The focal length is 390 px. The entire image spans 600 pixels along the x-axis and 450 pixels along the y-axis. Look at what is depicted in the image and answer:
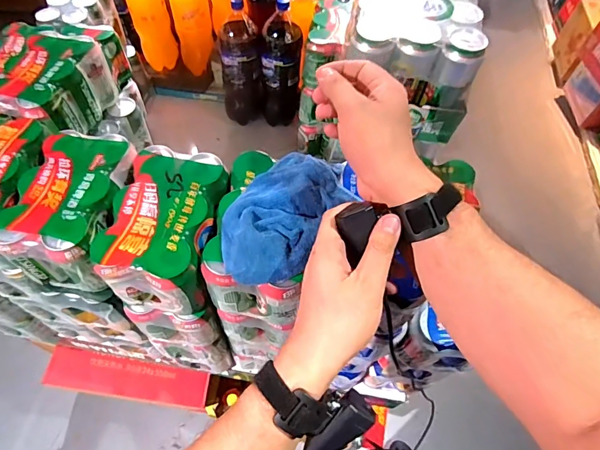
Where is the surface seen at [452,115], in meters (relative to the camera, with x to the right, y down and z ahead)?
(0.246, -0.178, 0.682)

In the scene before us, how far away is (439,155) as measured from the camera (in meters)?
2.535

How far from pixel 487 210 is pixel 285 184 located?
6.862 ft

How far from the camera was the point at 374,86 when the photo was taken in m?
0.406

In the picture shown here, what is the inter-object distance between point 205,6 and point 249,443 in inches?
46.31

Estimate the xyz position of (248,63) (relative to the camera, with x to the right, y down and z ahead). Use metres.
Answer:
(-0.144, -0.431, 1.072)

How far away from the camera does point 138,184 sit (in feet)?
1.619

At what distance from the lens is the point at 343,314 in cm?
31.9

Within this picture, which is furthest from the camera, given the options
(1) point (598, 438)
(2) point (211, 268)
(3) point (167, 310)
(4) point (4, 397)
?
(4) point (4, 397)

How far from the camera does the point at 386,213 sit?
1.191 feet

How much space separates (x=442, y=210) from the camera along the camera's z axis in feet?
1.153

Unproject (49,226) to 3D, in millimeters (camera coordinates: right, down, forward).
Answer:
(-306, 2, 453)

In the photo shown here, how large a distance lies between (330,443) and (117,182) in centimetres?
40.8

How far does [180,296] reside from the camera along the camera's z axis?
1.510ft

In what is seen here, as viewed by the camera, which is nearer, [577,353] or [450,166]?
[577,353]

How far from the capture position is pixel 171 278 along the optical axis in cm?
43.2

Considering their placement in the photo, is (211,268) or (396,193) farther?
(211,268)

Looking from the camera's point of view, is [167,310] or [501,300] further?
[167,310]

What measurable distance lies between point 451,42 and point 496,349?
0.463m

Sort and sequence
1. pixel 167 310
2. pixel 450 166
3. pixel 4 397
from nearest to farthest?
pixel 167 310, pixel 450 166, pixel 4 397

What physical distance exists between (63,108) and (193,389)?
74.1 centimetres

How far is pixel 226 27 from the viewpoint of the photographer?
3.234 ft

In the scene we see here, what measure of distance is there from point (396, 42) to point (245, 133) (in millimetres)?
674
